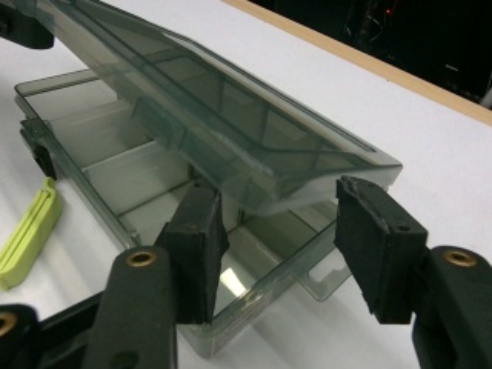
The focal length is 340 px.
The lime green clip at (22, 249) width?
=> roughly 0.014 m
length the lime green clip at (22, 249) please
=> roughly 0.053 m
